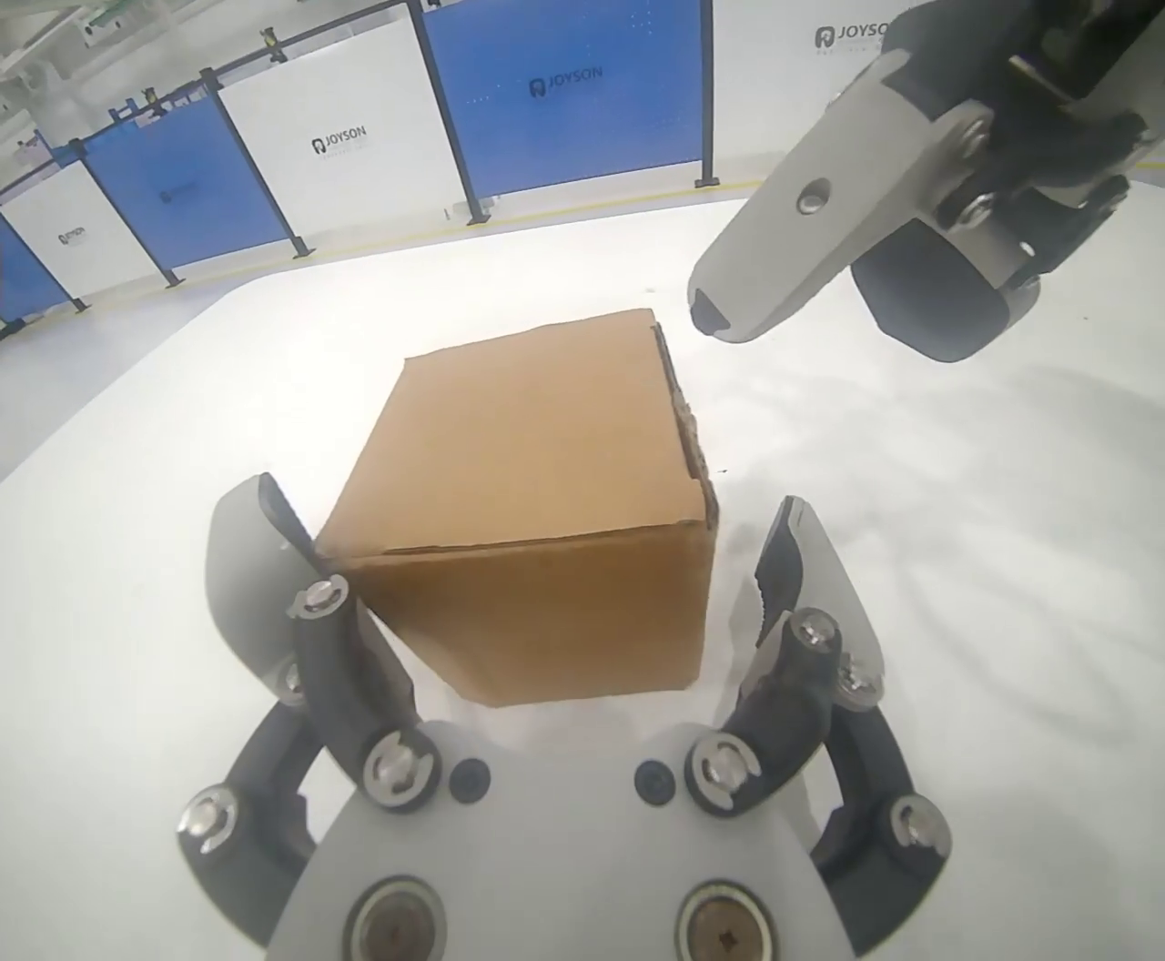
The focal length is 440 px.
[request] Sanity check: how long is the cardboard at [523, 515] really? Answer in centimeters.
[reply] 11.0 centimeters.
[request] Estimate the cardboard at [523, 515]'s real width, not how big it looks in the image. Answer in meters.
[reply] 0.076 meters.
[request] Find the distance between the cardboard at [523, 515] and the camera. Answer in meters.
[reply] 0.084 meters.
